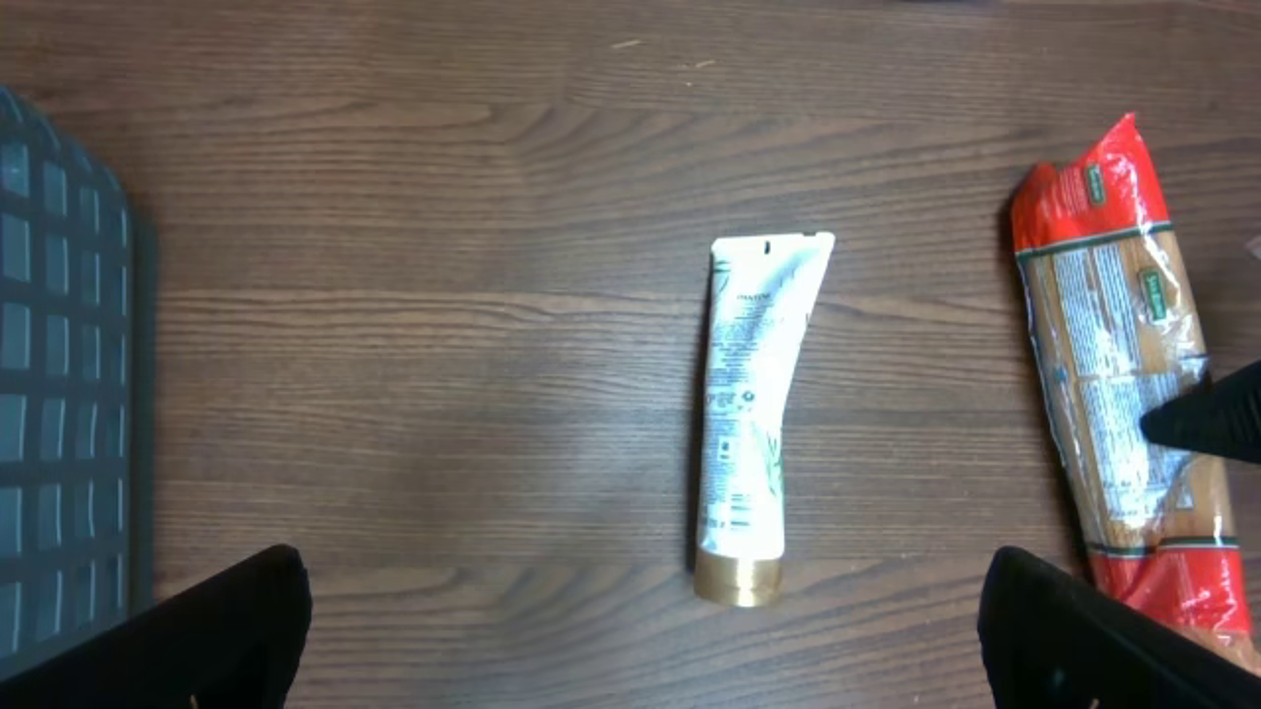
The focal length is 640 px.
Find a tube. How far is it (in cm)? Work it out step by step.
Location: (769, 266)
Opposite edges: (716, 600), (774, 235)
Apparent span = sqrt((774 - 716)^2 + (600 - 235)^2) = 370 px
Actual span ≈ 20.9 cm
Depth = focal length * actual span / apparent span = 640 * 20.9 / 370 = 36.2 cm
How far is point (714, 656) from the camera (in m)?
0.375
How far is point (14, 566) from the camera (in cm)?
25.6
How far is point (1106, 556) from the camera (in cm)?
37.3
